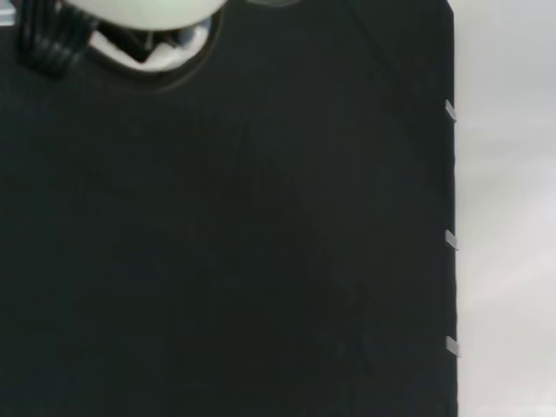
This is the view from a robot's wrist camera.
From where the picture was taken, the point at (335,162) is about 583 mm away.
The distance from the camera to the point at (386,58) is 741 mm.
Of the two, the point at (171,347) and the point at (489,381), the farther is the point at (489,381).
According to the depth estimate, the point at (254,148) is 473 mm from the camera.
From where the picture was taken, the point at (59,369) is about 300 mm away.
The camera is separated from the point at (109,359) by 326 mm.
